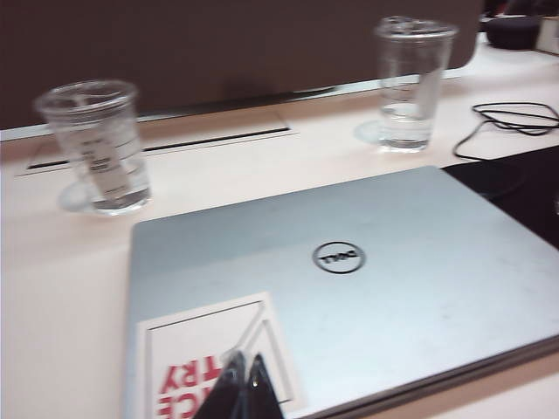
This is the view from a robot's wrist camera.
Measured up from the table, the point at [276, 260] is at 2.0 centimetres.
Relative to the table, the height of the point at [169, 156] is 0.0 centimetres.
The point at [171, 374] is 1.9 centimetres above the table.
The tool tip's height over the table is 14.1 centimetres.
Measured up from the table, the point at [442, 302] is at 1.9 centimetres.
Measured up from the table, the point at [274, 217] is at 2.0 centimetres.
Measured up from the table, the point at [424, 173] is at 2.0 centimetres.
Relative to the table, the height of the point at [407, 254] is 1.9 centimetres.
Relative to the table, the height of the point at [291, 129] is 0.0 centimetres.
